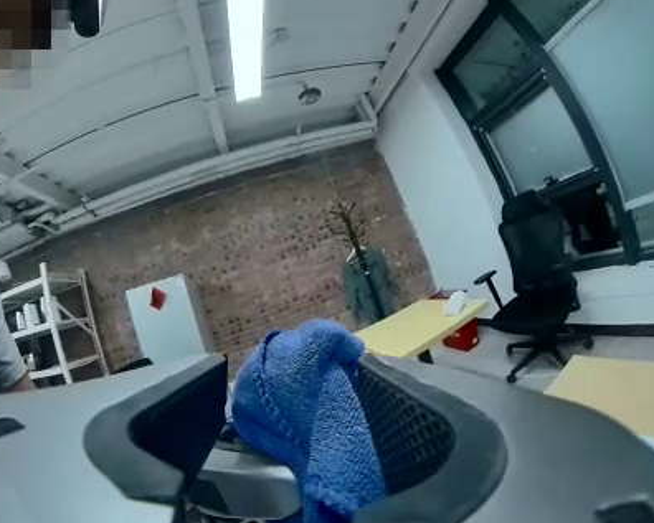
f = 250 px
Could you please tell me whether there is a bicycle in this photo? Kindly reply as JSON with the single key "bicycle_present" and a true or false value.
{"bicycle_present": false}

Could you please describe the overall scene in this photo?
This is an indoor room with a brick wall, a white ceiling with a bright strip light, and large dark-framed windows on the right. There are light yellow tables, a black office chair, a white shelving unit and a coat stand. In the foreground, a gripper holds a blue cloth.

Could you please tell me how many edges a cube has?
A cube has 12 edges.

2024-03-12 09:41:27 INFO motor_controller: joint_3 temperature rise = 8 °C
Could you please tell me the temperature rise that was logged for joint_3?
8 °C

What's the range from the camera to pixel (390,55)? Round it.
207cm

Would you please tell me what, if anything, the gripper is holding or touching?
A blue, textured cloth

